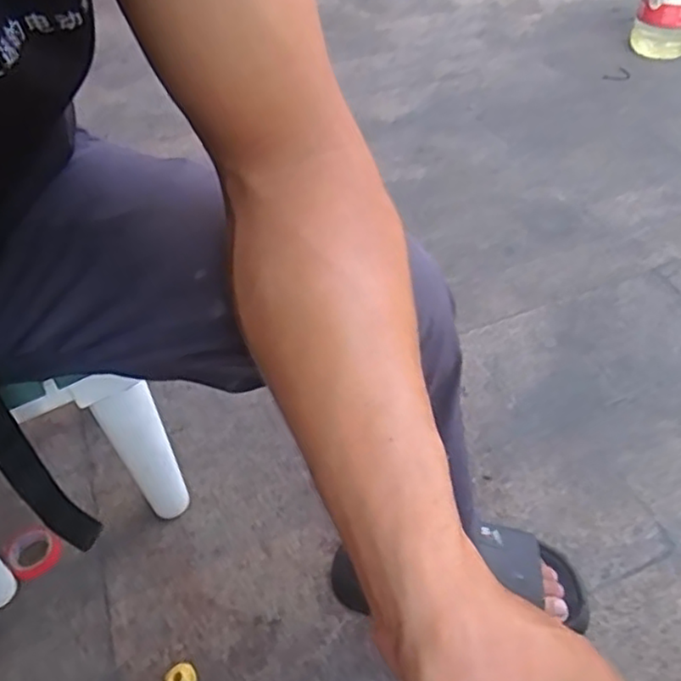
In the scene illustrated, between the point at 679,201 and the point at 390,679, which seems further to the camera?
the point at 679,201

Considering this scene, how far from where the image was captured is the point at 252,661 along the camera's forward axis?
2.184ft

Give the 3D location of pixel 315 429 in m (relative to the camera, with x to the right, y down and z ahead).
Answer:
(-0.010, 0.038, 0.281)

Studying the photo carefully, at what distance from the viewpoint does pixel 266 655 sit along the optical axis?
66.9cm

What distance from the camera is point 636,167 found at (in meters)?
1.24

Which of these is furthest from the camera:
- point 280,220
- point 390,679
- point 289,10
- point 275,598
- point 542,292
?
point 542,292

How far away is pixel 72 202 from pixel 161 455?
328mm

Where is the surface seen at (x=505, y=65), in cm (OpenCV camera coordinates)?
(38.7, -64.4, 150.0)

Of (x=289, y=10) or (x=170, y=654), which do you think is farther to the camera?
(x=170, y=654)

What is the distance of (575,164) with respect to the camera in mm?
1246

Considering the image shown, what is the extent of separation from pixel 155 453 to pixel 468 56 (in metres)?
1.29

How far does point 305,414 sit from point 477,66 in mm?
1448

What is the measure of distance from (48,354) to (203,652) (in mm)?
368

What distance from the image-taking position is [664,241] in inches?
42.22

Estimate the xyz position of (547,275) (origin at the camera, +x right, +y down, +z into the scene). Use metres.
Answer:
(0.333, -0.105, 1.032)

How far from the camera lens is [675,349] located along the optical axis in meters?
0.91

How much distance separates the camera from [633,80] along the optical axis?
140.3cm

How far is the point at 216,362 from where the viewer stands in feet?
1.34

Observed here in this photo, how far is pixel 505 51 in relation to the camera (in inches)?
62.36

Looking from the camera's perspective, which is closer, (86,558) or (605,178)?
(86,558)

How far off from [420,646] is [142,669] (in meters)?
0.53

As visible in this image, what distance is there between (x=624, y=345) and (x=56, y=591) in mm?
778

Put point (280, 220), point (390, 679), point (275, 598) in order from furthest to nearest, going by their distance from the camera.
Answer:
point (275, 598) → point (390, 679) → point (280, 220)
